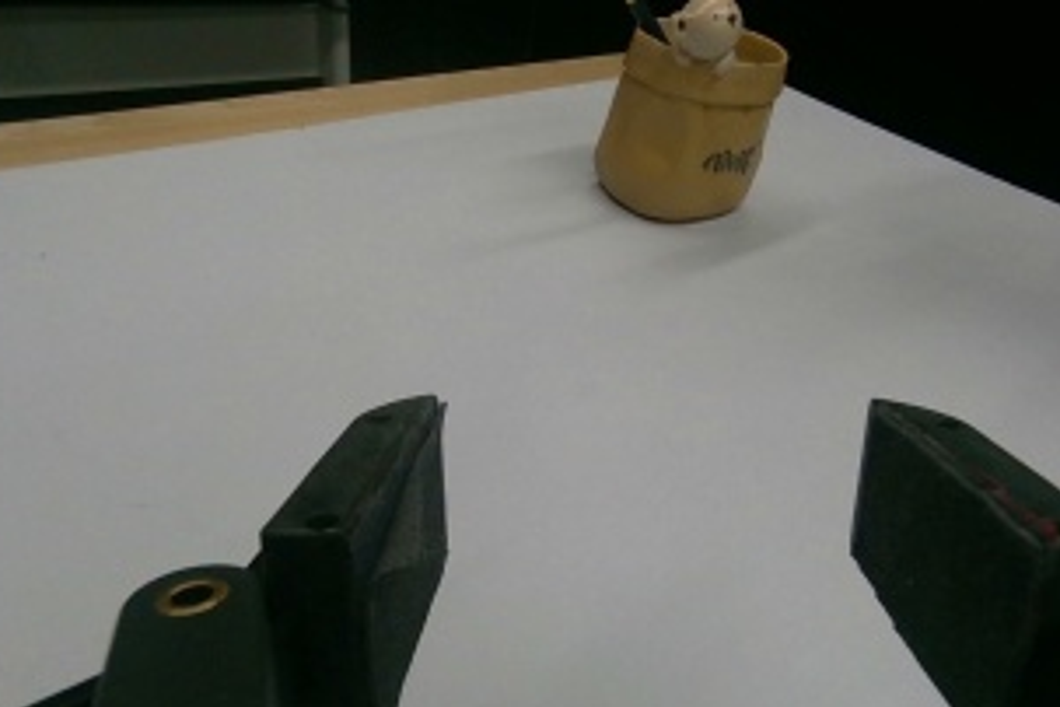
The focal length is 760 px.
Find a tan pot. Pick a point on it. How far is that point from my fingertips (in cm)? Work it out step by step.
Where the fingertips would meet: at (646, 463), depth ≈ 11.2 cm
Tan pot: at (676, 159), depth ≈ 35.4 cm
Ahead = object depth − fingertip depth = 35.4 − 11.2 = 24.2 cm
Right of the fingertips ≈ 3.8 cm
Down from the fingertips ≈ -12.8 cm
Distance = √(ahead² + right² + down²) = √(24.2² + 3.8² + (-12.8)²) = 27.6 cm
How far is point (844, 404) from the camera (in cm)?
28.9
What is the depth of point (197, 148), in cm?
36.5
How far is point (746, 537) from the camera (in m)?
0.23
